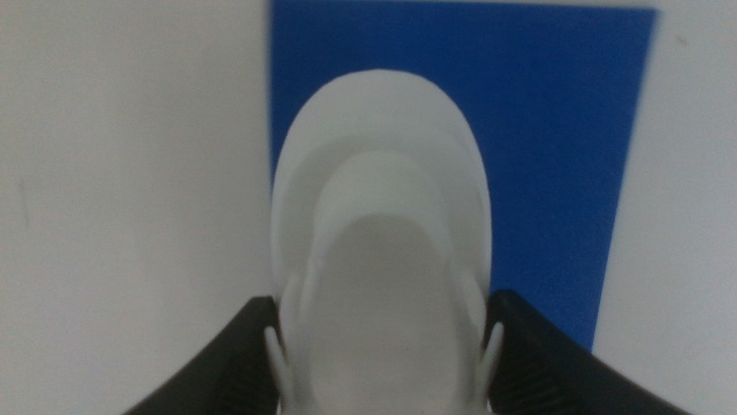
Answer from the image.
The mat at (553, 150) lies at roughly 6in from the camera.
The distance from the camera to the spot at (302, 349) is 5in.
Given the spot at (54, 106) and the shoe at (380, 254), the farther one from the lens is the spot at (54, 106).
